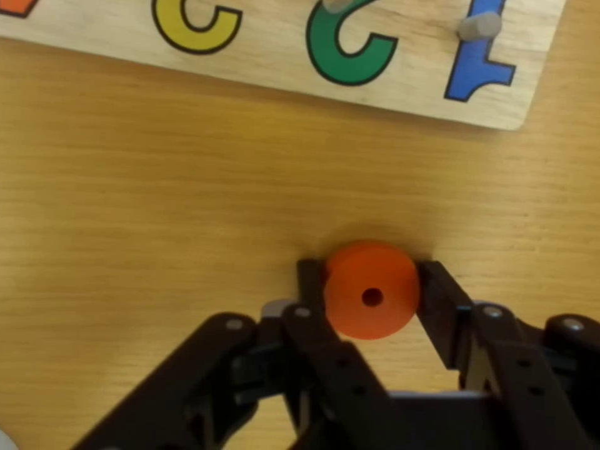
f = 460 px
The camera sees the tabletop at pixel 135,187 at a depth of 15 centimeters.
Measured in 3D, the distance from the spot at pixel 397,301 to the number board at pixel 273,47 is 9 centimeters.
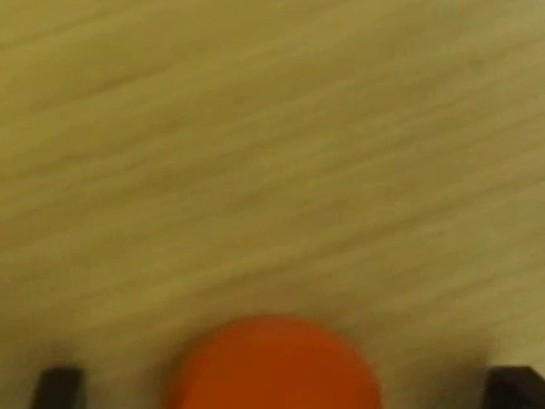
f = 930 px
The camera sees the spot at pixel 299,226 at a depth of 16 centimeters.
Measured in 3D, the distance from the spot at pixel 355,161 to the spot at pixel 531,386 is 5 centimeters.
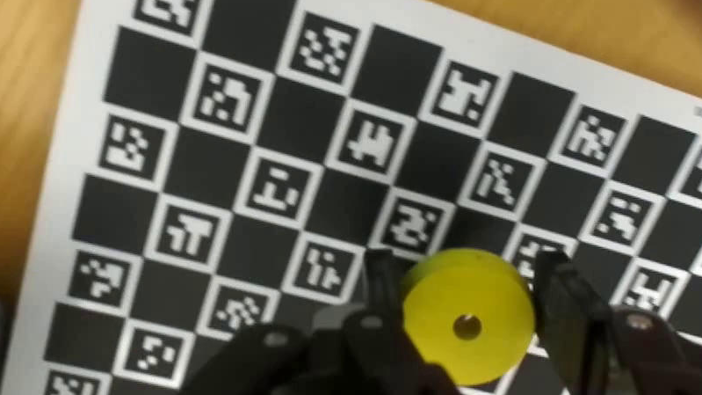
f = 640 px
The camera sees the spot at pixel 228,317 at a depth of 19 centimeters.
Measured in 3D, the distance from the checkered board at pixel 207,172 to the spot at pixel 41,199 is 4 centimeters.
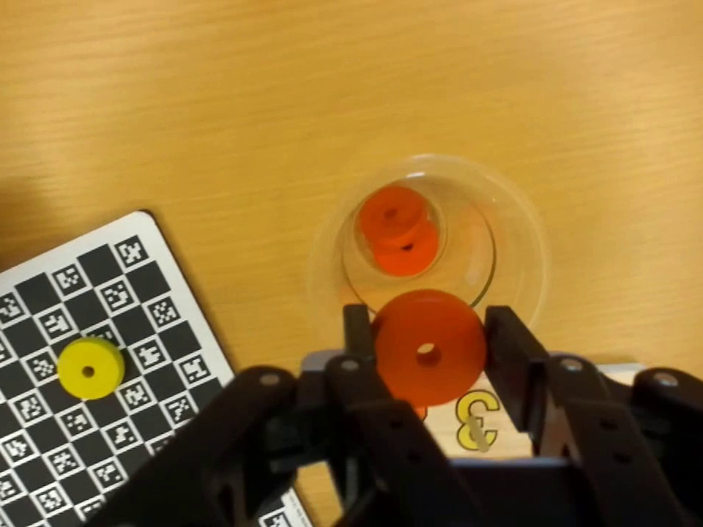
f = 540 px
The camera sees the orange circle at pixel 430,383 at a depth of 17 centimeters.
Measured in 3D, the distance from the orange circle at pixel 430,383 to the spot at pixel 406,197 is 15 centimeters.
